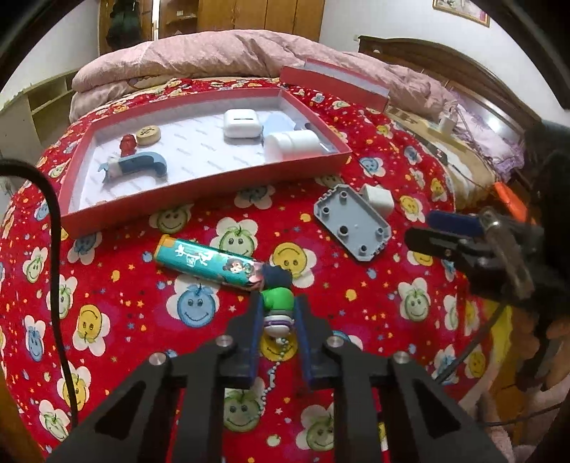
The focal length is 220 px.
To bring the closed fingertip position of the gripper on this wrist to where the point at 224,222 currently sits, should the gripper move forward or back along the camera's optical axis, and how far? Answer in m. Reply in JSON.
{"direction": "forward", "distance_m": 0.036}

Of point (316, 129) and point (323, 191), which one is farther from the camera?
point (316, 129)

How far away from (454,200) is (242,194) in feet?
1.253

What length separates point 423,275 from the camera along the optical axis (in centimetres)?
16.7

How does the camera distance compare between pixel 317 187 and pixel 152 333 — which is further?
pixel 317 187

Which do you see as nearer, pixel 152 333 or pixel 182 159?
pixel 152 333

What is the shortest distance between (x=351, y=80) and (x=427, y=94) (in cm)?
49.2

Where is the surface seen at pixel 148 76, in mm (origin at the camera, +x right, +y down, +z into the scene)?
(-446, -586, 496)

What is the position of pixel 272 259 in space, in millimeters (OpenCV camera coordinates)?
(-2, 12, 158)

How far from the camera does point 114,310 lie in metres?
0.117

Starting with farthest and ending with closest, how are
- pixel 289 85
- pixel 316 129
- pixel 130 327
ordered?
pixel 289 85 > pixel 316 129 > pixel 130 327

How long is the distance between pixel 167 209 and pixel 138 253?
0.044m

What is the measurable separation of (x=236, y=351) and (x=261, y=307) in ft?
0.124

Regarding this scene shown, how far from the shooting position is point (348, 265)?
0.166 m

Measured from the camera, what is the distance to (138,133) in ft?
0.644

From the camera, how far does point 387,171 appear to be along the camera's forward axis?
0.753ft

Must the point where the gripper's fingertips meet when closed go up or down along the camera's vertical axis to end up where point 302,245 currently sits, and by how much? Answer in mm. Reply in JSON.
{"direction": "up", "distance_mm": 33}

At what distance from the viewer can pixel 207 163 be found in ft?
0.645

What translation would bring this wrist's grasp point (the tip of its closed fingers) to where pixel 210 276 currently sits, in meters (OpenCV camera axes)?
(-0.042, -0.013, 0.005)

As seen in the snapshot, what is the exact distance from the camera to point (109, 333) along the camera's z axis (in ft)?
0.354

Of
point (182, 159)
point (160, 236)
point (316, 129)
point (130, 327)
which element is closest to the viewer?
point (130, 327)

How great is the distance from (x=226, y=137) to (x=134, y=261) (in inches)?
6.57

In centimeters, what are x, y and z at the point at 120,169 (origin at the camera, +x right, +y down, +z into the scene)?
(-15.2, -7.3, 16.5)

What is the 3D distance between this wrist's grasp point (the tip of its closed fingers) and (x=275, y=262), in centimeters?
3.4

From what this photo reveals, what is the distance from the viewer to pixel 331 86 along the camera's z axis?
16.02 inches

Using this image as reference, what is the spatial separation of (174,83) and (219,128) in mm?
355

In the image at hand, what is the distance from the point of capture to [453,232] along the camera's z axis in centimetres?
14.6
